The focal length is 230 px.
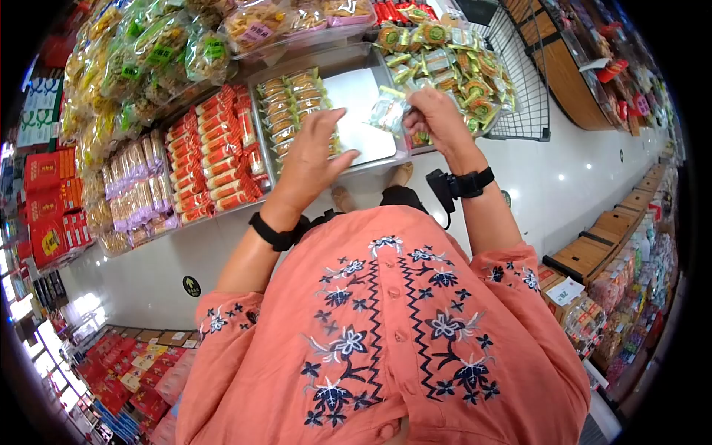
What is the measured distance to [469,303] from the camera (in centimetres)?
17.0

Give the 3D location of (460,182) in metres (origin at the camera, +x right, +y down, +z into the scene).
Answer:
(0.176, -0.058, 0.307)

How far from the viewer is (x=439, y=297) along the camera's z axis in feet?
0.60

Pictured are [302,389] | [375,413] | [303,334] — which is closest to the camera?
[375,413]

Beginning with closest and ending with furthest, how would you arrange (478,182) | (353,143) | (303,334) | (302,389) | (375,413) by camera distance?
(375,413) < (302,389) < (303,334) < (478,182) < (353,143)

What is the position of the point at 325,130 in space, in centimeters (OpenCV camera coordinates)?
(-2.3, -12.3, 29.4)

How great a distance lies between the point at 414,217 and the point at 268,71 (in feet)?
1.47

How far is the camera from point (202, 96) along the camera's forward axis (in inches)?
16.01

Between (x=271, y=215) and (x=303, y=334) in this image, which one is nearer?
(x=303, y=334)

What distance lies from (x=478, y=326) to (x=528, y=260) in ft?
0.67

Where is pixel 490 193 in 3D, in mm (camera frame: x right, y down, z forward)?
(217, -40, 284)

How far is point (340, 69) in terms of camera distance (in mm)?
496

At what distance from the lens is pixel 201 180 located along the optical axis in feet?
1.49

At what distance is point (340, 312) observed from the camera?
0.20m

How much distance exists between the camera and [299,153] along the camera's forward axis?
30.5cm

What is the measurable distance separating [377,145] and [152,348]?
2.33 m

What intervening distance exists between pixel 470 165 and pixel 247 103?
0.45m

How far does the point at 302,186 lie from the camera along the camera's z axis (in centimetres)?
31.2

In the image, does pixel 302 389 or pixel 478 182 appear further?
pixel 478 182

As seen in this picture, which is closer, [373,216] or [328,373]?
[328,373]

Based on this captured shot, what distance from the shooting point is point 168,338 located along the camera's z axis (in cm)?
138.3

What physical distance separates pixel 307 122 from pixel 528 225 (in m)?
2.04

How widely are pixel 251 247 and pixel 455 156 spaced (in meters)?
0.33
